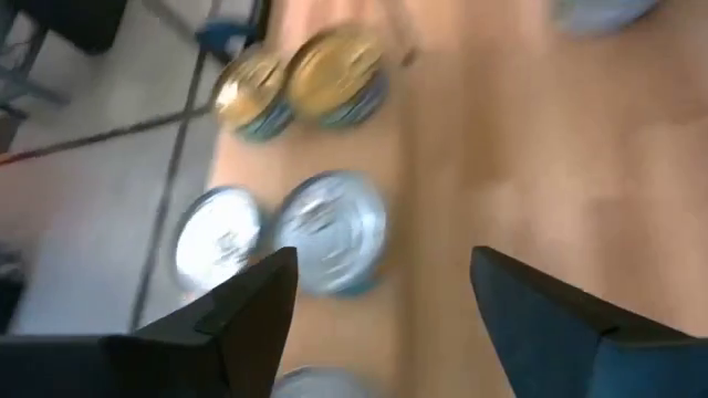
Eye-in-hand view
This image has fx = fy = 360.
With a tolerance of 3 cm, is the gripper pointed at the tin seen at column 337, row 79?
No
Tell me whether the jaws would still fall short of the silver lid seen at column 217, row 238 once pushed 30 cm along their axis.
No
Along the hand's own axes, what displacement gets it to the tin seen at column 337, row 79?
Left by 2.5 cm, up by 5.0 cm and forward by 20.2 cm
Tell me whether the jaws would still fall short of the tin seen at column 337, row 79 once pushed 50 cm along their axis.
No
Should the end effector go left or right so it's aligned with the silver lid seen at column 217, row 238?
Left
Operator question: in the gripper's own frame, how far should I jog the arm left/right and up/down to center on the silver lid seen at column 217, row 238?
Left by 11.7 cm and down by 6.4 cm
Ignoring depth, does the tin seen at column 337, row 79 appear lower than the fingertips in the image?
No
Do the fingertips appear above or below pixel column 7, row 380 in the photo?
Above
